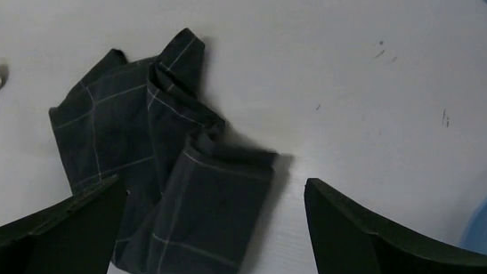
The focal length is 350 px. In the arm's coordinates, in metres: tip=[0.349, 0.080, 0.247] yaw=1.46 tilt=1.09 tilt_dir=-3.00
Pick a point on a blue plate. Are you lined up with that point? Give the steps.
Blue plate: pixel (482, 237)
Where the gripper would land if it went straight down: (322, 191)
Offset right in the image ~ 0.132 m
Offset up in the image ~ -0.040 m
Image right, in the arm's axes = (cos(yaw), sin(yaw)) = (cos(1.46), sin(1.46)) = (0.111, 0.994)
Image up, in the arm's axes = (-sin(yaw), cos(yaw)) = (-0.994, 0.111)
Move = offset right * image right + offset up * image up = 0.132 * (0.111, 0.994) + (-0.040) * (-0.994, 0.111) = (0.054, 0.127) m
New position = tip + move = (0.349, 0.080) + (0.054, 0.127) = (0.403, 0.207) m
Distance to move = sqrt(0.054**2 + 0.127**2) = 0.138 m
Lined up (within 0.02 m)? 0.138 >= 0.02, so no
